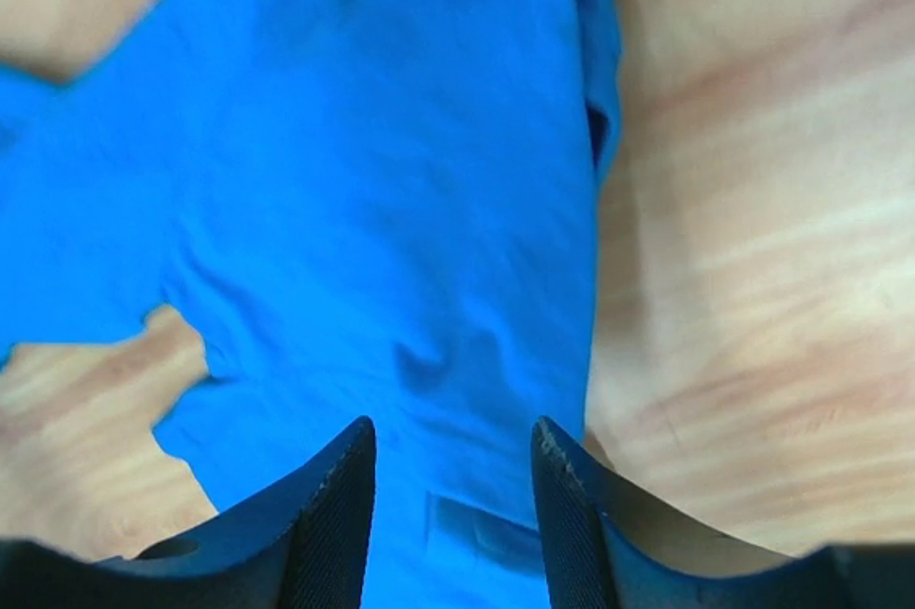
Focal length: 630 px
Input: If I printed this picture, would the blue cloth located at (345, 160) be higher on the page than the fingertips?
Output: yes
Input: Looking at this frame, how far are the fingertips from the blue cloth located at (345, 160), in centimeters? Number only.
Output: 9.2
